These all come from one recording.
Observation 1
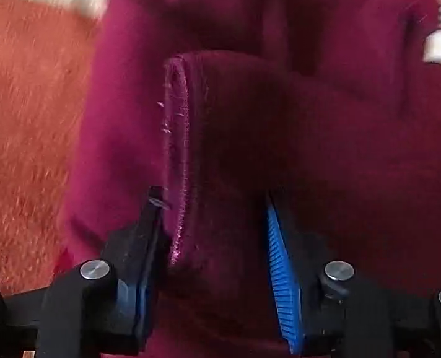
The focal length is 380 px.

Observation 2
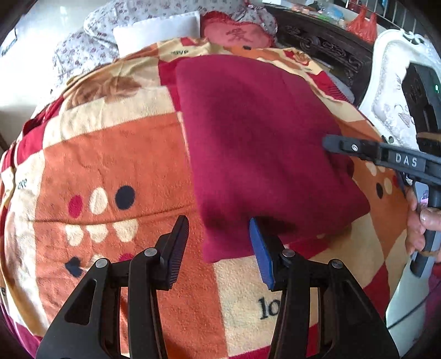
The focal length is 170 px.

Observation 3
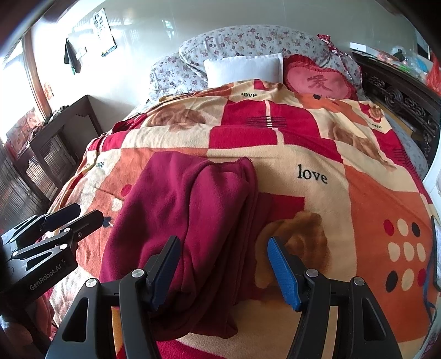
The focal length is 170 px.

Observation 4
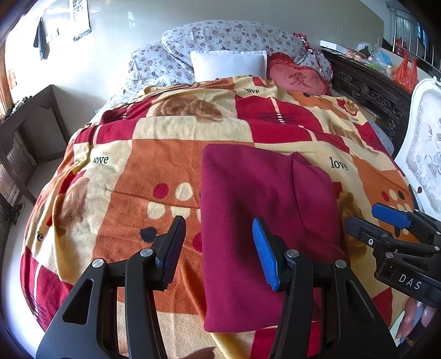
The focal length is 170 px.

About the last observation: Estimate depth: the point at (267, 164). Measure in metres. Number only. 0.222
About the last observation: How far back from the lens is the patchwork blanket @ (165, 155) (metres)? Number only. 0.319
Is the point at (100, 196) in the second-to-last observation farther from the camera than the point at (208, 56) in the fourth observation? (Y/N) N.
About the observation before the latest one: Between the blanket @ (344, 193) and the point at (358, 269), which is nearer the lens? point at (358, 269)
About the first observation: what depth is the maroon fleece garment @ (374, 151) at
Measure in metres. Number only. 0.148
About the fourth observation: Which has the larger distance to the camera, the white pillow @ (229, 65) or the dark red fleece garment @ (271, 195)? white pillow
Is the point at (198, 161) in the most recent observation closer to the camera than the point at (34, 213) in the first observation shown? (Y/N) N.
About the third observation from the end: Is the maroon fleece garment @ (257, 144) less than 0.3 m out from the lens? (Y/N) Y.
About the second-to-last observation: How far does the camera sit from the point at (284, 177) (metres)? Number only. 0.254
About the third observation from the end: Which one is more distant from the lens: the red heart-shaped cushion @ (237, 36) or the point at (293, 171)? red heart-shaped cushion @ (237, 36)
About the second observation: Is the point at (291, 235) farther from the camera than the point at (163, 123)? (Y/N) N.
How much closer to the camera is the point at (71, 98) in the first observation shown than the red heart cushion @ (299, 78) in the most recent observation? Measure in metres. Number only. 0.570
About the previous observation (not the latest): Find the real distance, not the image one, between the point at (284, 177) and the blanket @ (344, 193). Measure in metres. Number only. 0.114
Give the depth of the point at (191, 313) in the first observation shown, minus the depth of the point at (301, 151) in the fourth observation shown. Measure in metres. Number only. -0.184
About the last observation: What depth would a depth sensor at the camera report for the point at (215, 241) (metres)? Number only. 0.164
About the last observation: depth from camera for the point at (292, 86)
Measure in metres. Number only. 0.735
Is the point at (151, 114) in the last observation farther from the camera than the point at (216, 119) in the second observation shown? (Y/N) Y.
